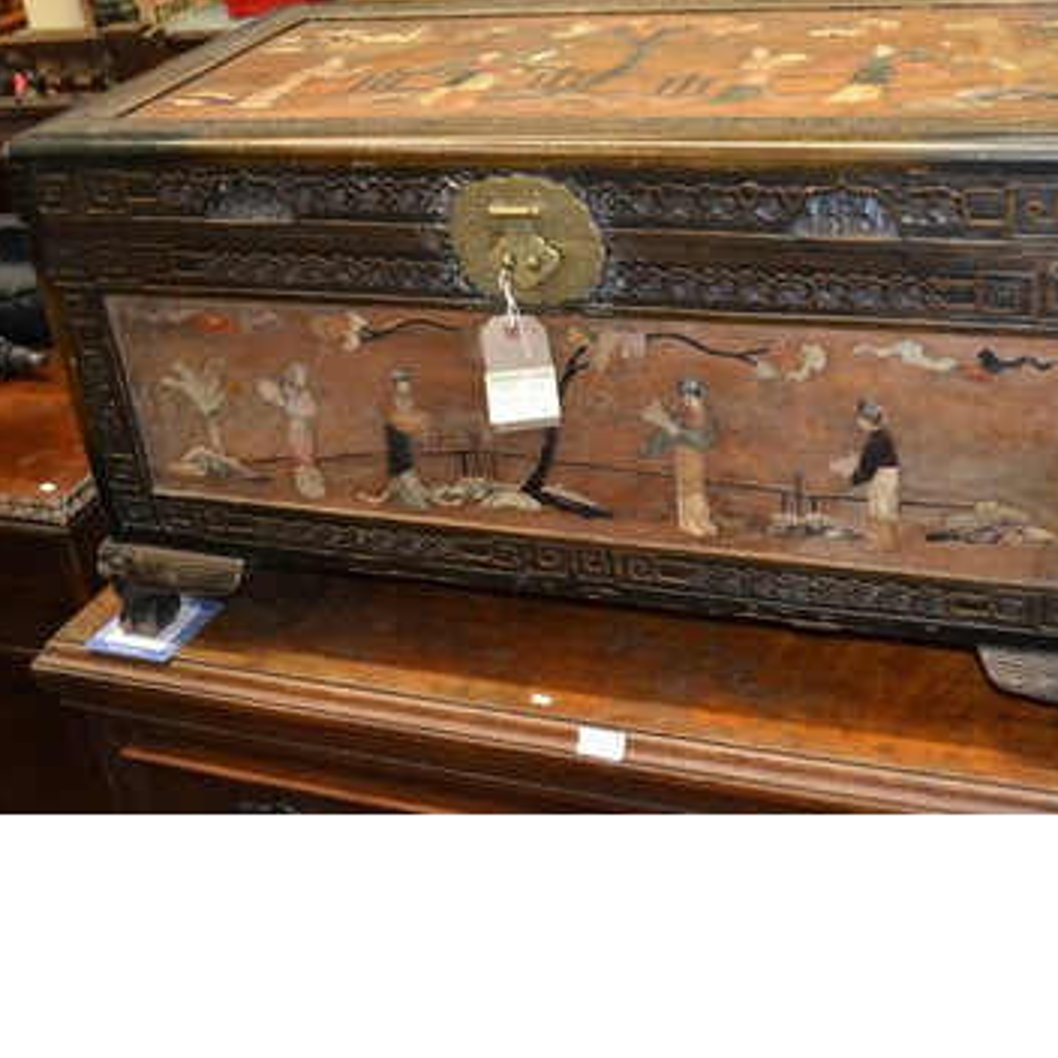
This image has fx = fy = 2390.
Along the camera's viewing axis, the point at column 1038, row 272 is one hundred seventy-four centimetres out.
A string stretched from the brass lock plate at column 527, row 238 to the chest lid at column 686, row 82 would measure twenty centimetres.
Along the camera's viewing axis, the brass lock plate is one hundred eighty-six centimetres out.
